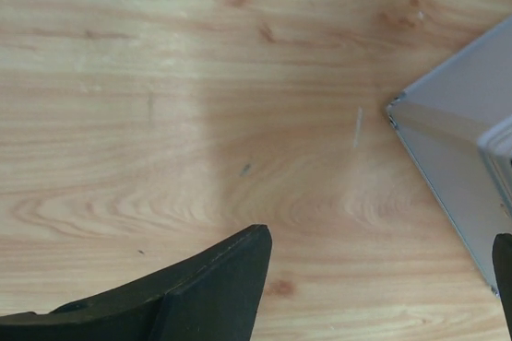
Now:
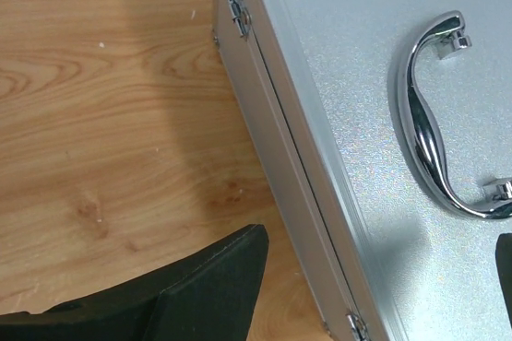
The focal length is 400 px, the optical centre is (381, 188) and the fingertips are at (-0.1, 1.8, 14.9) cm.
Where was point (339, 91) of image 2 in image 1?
out of view
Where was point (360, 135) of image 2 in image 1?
out of view
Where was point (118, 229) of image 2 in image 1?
[258, 2]
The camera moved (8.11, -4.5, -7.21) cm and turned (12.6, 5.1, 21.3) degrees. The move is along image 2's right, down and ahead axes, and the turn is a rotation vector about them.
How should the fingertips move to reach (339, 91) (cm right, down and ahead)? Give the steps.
In image 1: out of view, so can't triangulate
Depth ≈ 16.4 cm
Right of the camera = (x - centre x) * depth / focal length = (339 - 381) * 16.4 / 400 = -1.7 cm
Down from the camera = (y - centre y) * depth / focal length = (91 - 188) * 16.4 / 400 = -4.0 cm
Offset = (right, down, depth) - fingertips = (-1.7, -4.0, 16.4) - (-0.1, 1.8, 14.9) = (-1.6, -5.8, 1.5) cm
Is that point where the fingertips would close? no
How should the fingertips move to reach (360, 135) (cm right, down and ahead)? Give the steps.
In image 1: out of view, so can't triangulate
Depth ≈ 16.7 cm
Right of the camera = (x - centre x) * depth / focal length = (360 - 381) * 16.7 / 400 = -0.9 cm
Down from the camera = (y - centre y) * depth / focal length = (135 - 188) * 16.7 / 400 = -2.2 cm
Offset = (right, down, depth) - fingertips = (-0.9, -2.2, 16.7) - (-0.1, 1.8, 14.9) = (-0.8, -4.0, 1.8) cm
Is that point where the fingertips would close? no
